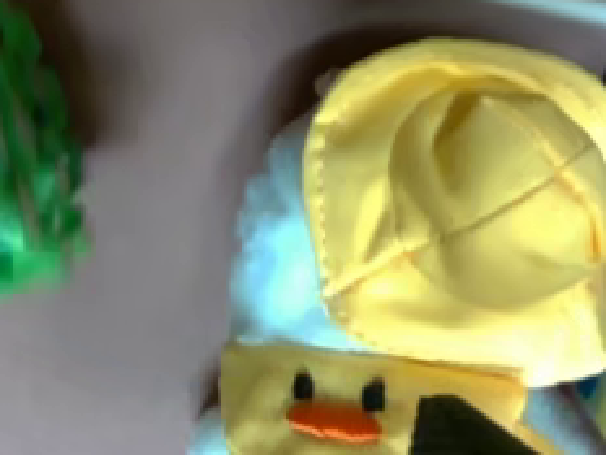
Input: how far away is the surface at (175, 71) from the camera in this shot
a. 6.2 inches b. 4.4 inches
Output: a. 6.2 inches
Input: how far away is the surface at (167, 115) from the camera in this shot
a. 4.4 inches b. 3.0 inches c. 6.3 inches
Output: c. 6.3 inches
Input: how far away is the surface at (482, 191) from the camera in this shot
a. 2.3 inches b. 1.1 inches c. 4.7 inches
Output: c. 4.7 inches
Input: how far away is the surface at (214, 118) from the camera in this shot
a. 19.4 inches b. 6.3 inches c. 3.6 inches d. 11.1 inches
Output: b. 6.3 inches
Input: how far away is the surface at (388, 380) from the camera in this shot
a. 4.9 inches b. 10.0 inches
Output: a. 4.9 inches
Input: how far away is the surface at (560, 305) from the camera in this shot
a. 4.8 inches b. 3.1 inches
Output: a. 4.8 inches
